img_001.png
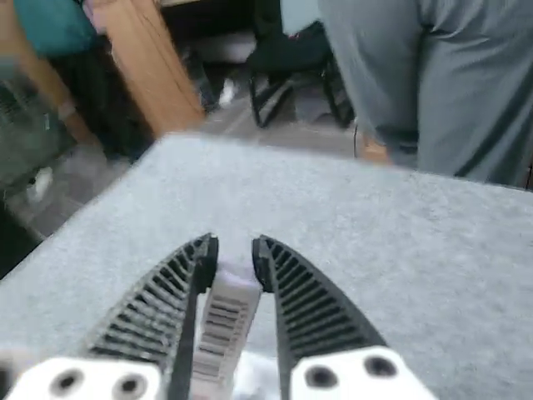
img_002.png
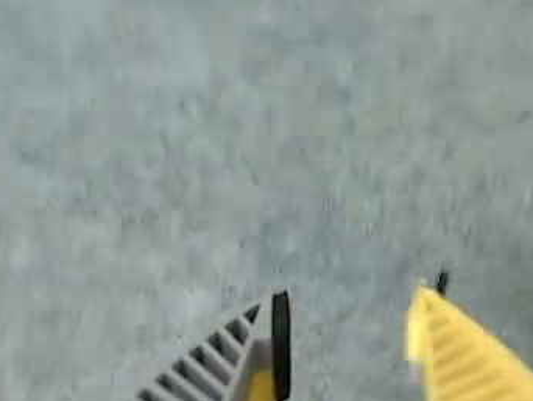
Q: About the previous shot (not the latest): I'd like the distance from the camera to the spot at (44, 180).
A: Maybe 8.0 ft.
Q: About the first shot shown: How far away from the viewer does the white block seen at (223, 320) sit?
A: Looks like 0.4 ft.
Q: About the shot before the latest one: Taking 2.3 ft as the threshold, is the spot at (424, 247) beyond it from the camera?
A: no
